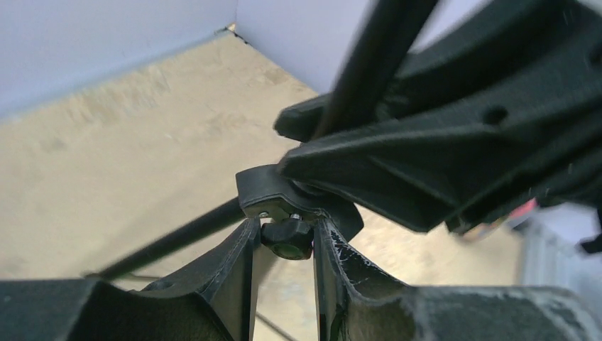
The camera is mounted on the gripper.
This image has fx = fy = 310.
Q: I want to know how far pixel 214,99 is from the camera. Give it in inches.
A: Its depth is about 20.4 inches.
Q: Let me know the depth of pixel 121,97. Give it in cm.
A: 46.3 centimetres from the camera.
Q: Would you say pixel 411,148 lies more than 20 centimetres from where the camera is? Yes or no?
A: no
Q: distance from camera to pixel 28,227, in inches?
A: 12.8 inches or so.
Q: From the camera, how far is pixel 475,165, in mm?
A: 126 millimetres from the camera.
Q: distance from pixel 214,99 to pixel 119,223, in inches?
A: Best guess: 10.0 inches.
